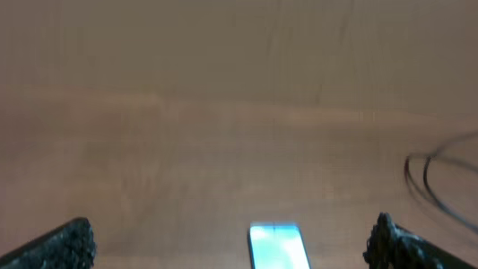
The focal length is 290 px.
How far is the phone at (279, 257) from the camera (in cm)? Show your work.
True span ≈ 7.5 cm
Opposite edges: (251, 257), (307, 257)
Span in pixels = 307 − 251 = 56 px
Depth = focal length × true span / span in pixels = 290 × 7.5 / 56 = 38.8 cm
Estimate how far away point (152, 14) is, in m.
0.549
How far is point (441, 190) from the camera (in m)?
0.535
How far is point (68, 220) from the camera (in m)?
0.389
